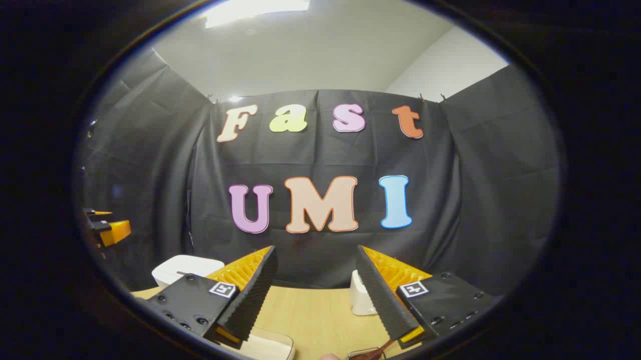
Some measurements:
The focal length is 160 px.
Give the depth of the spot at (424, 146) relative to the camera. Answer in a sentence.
In this image, the depth of the spot at (424, 146) is roughly 821 millimeters.

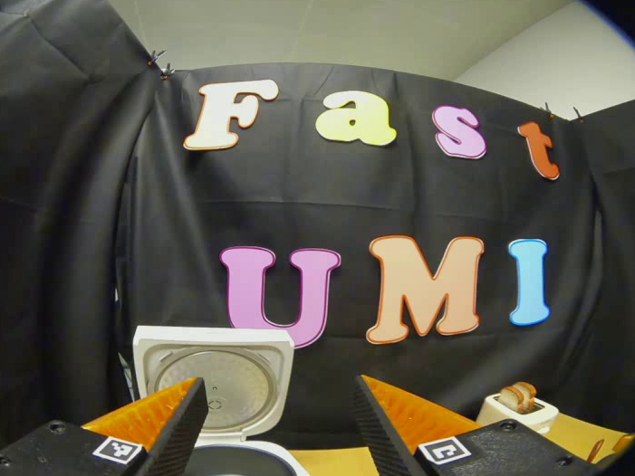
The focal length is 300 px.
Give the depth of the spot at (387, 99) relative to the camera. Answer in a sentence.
In this image, the depth of the spot at (387, 99) is roughly 855 millimeters.

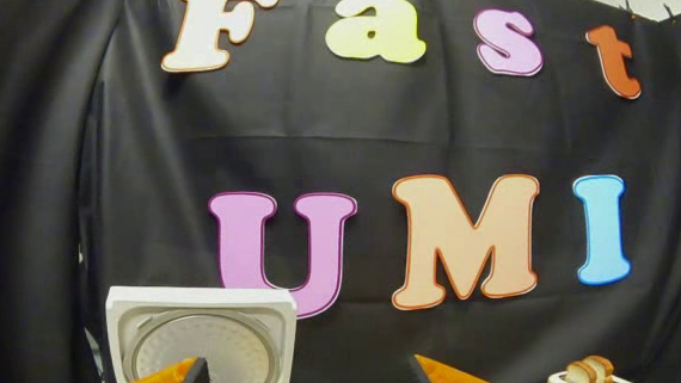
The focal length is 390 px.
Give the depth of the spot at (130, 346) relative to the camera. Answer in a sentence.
In this image, the depth of the spot at (130, 346) is roughly 364 millimeters.

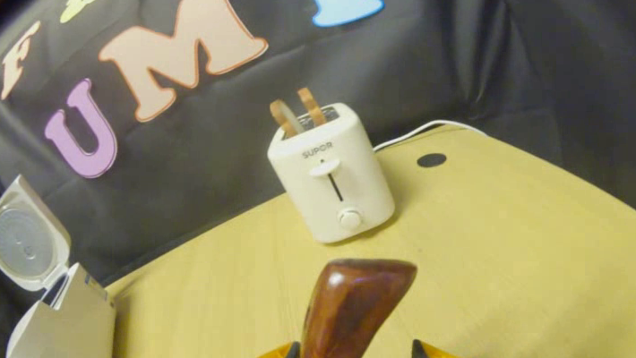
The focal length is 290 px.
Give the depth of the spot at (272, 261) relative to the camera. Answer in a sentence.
In this image, the depth of the spot at (272, 261) is roughly 424 millimeters.

